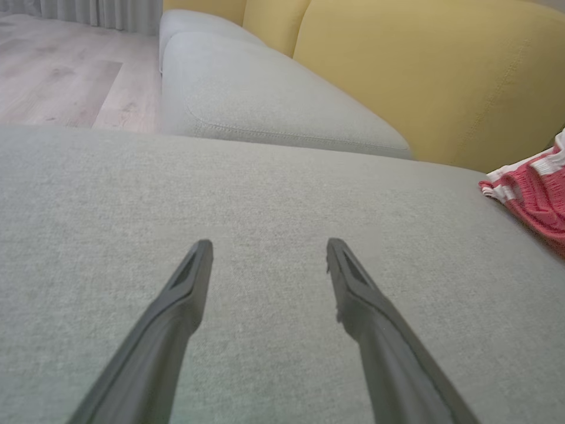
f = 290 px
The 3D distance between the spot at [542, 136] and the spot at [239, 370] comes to 888 millimeters.
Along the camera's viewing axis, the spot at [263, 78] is 742 millimeters out.
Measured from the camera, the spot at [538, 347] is 198 millimeters away.
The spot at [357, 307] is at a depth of 79 millimeters.
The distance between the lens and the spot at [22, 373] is 106 millimeters.
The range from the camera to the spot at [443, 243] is 265 millimeters.
